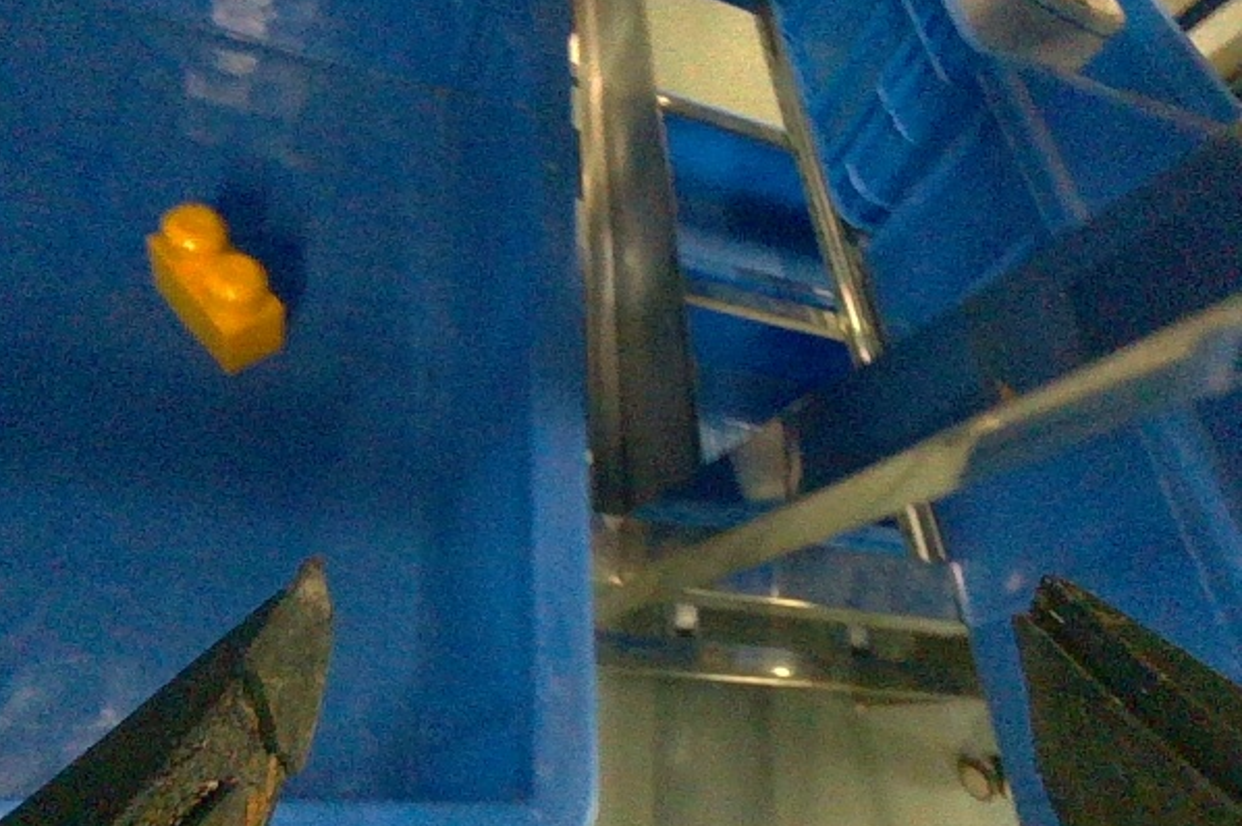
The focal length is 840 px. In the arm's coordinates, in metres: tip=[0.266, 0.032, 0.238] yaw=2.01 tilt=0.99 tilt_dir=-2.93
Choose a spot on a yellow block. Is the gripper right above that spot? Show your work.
Yellow block: at (210, 283)
Where the gripper would land: (420, 747)
Gap right in the image ≈ -0.102 m
Gap up in the image ≈ 0.189 m
Image right, in the arm's axes = (cos(yaw), sin(yaw)) = (cos(2.01), sin(2.01)) = (-0.425, 0.905)
Image up, in the arm's axes = (-sin(yaw), cos(yaw)) = (-0.905, -0.425)
Move = gap right * image right + gap up * image up = -0.102 * (-0.425, 0.905) + 0.189 * (-0.905, -0.425) = (-0.128, -0.173) m
Goal = tip + move = (0.266, 0.032) + (-0.128, -0.173) = (0.138, -0.141) m
Length of the move = sqrt((-0.128)^2 + (-0.173)^2) = 0.215 m
Lined up (within 0.02 m)? 0.215 >= 0.02, so no
